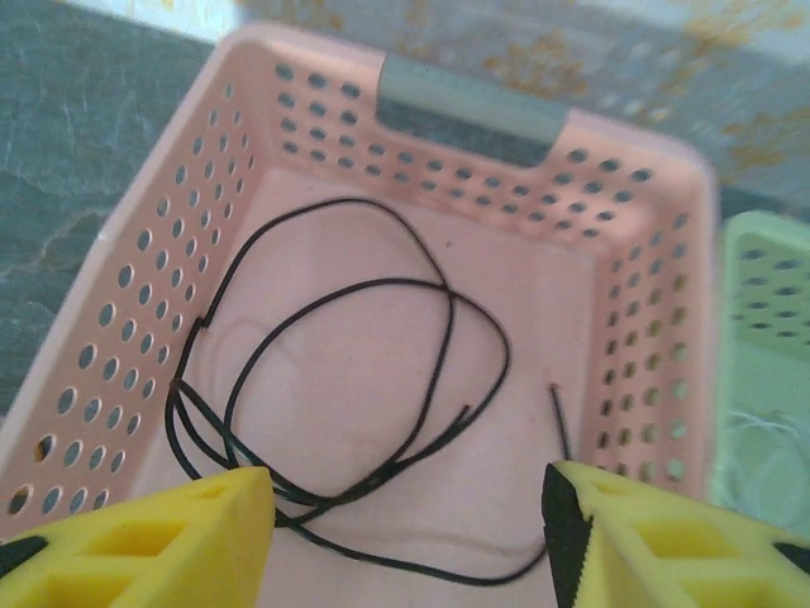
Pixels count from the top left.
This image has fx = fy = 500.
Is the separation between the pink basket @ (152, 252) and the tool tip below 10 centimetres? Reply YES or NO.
NO

